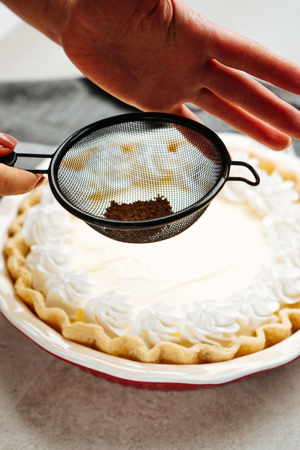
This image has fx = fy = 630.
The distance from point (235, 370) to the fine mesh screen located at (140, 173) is 15.9 centimetres.
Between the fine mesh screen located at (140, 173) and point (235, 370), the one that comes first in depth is point (235, 370).
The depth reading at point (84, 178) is 41.6 centimetres.
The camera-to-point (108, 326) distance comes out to 39.0 centimetres.
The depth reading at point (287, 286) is 40.0 centimetres.
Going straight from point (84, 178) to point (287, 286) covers 14.9 centimetres.
